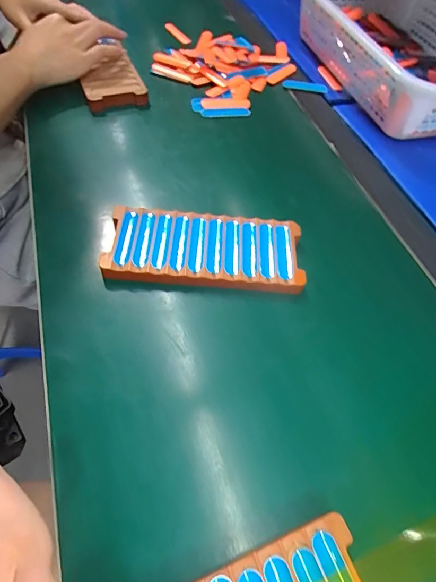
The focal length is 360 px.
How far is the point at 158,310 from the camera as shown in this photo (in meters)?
0.302

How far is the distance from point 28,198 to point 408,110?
1.796 feet

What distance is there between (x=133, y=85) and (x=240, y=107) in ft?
0.453

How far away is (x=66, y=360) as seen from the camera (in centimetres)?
27.1

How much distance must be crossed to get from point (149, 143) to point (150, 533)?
39.4 cm

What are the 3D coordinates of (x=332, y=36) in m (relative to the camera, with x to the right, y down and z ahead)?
(0.165, -0.365, 0.521)

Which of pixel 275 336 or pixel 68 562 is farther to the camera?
pixel 275 336

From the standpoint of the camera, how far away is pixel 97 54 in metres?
0.446

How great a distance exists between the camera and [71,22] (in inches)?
16.61

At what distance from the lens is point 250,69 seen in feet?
1.711

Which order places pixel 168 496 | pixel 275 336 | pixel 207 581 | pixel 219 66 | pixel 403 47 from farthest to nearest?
1. pixel 403 47
2. pixel 219 66
3. pixel 275 336
4. pixel 168 496
5. pixel 207 581

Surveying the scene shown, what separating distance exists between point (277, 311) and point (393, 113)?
310 mm

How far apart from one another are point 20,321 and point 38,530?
0.949 metres

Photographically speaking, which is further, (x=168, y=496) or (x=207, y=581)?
(x=168, y=496)

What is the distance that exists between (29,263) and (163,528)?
478 mm

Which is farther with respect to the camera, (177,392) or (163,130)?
(163,130)

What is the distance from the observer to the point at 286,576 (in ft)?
0.658

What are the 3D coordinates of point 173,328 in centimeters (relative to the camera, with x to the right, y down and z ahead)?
(-3.6, 3.1, 29.4)

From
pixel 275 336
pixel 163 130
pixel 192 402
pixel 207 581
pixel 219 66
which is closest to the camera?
pixel 207 581

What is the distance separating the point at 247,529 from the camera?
0.225 m

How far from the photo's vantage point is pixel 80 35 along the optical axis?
17.25 inches

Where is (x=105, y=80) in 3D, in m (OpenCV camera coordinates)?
(-0.140, -0.262, 0.450)

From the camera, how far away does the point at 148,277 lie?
309 mm
